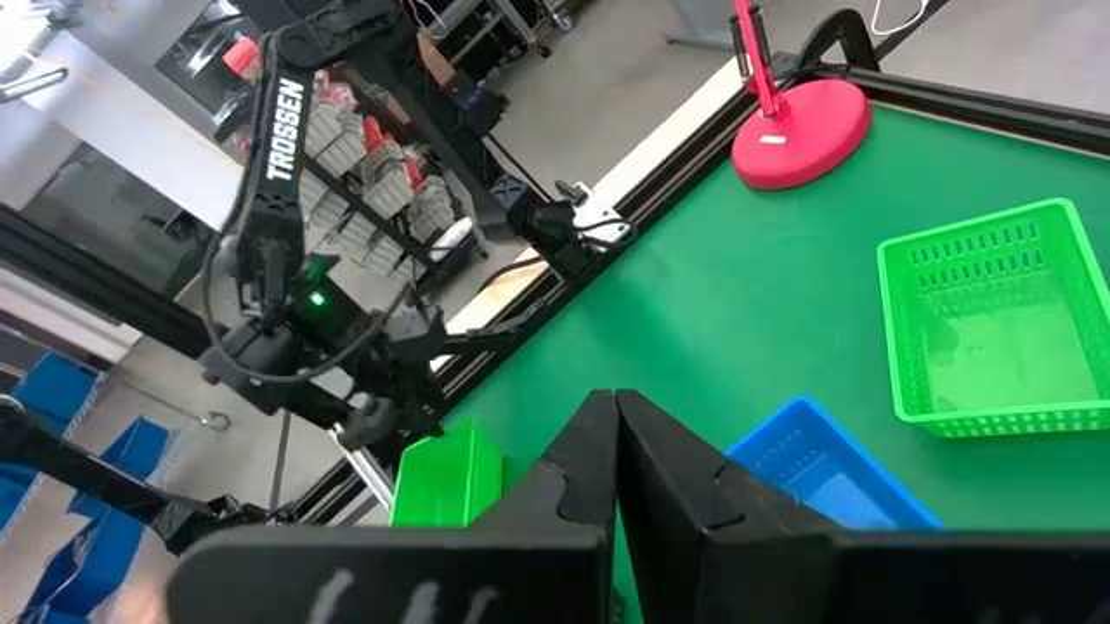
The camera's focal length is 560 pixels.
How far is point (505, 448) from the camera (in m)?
0.634
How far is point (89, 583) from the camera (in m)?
2.356
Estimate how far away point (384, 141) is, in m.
2.808
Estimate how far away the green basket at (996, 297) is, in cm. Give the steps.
True span ≈ 14.6 cm
Edge pixels: (987, 216), (1009, 434)
Apparent span = √((1009 − 987)² + (434 − 216)²) = 219 px
Depth = focal length × true span / apparent span = 560 × 14.6 / 219 = 37.3 cm
